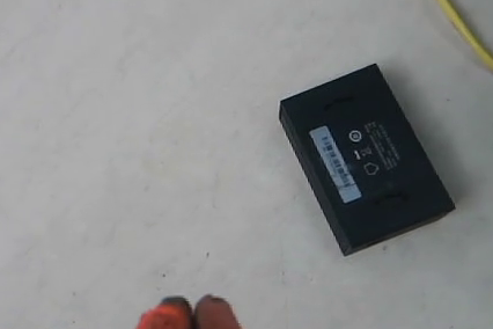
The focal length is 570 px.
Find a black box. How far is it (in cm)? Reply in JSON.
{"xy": [375, 183], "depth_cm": 26.7}
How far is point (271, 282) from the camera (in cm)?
28.3
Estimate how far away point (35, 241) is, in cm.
30.0
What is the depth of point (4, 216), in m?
0.306
